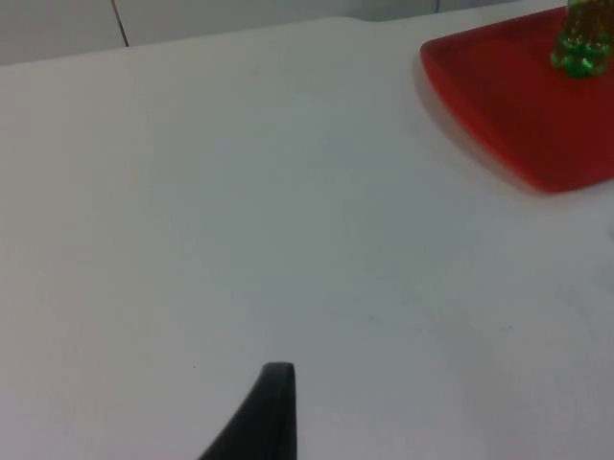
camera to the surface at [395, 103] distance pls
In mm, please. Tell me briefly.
It's about 627 mm away.
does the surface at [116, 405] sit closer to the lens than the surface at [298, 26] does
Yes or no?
Yes.
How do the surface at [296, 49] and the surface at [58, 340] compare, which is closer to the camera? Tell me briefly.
the surface at [58, 340]
